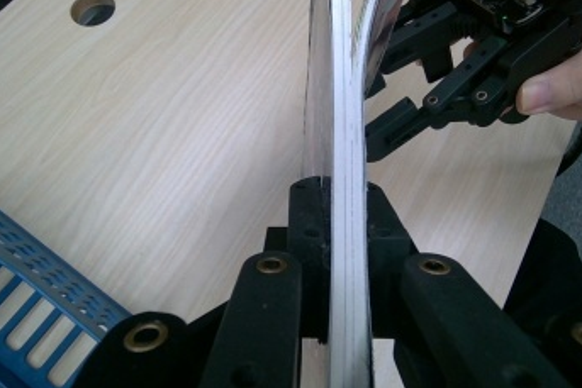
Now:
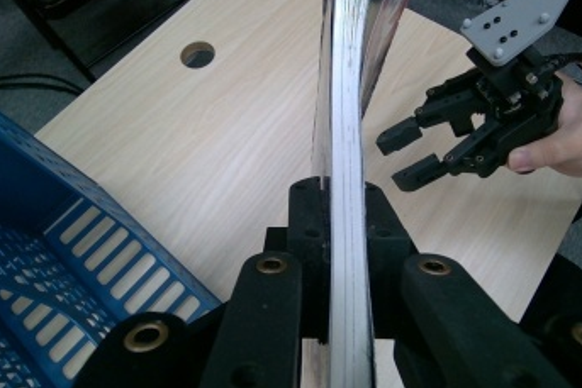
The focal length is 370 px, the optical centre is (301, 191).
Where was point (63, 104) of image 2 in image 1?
out of view
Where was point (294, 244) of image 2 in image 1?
on the gripper
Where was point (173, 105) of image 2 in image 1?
[64, 74]
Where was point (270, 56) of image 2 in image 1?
[186, 6]
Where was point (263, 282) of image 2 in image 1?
on the gripper
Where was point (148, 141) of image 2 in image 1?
[33, 121]
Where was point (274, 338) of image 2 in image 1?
on the gripper
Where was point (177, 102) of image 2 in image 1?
[69, 69]
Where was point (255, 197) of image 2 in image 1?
[175, 181]
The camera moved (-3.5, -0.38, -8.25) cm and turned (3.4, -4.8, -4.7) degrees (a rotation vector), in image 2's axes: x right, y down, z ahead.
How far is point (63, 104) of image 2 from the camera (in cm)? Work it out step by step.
Match in image 1: out of view, so can't triangulate
Depth by eye ~ 129.2 cm
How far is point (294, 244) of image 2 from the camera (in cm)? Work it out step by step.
Match in image 1: it moves with the camera, so can't triangulate
Depth by eye ~ 8.3 cm
